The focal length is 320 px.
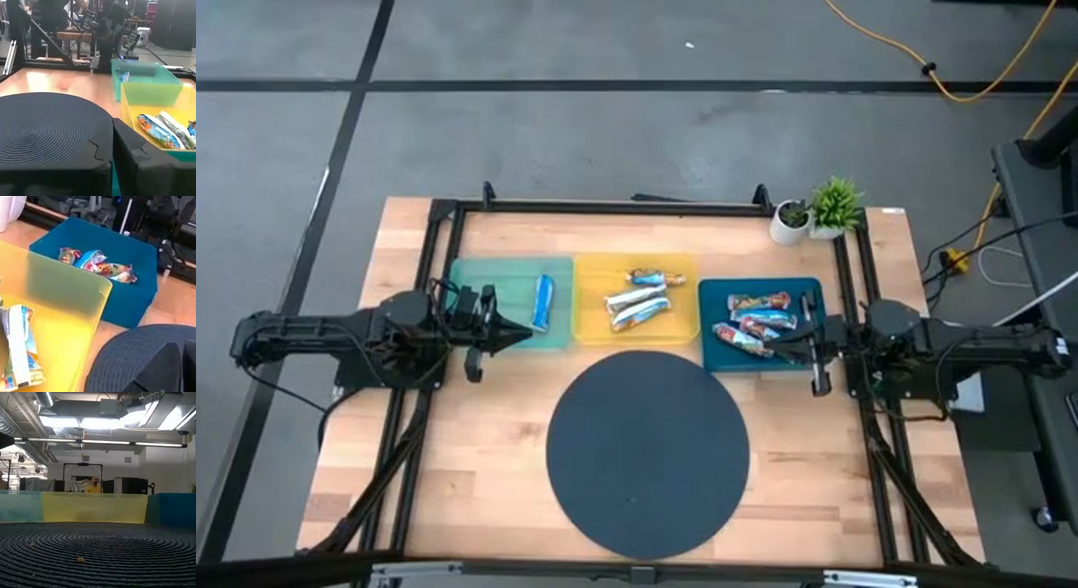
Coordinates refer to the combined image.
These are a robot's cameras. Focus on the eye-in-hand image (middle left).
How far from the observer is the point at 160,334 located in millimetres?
474

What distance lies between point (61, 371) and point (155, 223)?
1.548 ft

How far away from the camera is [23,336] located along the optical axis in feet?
1.100

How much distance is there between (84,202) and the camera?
1.148 meters

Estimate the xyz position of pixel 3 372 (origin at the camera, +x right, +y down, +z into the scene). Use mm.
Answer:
(-89, 75, 321)

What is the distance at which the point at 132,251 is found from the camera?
66.0 centimetres

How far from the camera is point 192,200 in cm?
52.7

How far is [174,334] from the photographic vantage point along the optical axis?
0.486 m

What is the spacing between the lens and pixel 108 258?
2.222ft

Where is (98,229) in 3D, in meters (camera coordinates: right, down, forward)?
(0.002, -0.132, 0.668)

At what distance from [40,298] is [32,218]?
1.228ft

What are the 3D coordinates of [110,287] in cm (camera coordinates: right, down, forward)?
(1.8, -0.9, 42.2)

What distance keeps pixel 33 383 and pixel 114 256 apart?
41.6 cm

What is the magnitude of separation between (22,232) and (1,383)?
0.455m

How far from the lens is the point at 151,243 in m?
0.725

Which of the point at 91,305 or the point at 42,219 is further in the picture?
the point at 42,219

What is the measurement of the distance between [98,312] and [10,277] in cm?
13.8

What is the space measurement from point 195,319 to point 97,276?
0.233 meters

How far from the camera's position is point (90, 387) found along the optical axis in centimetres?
33.6
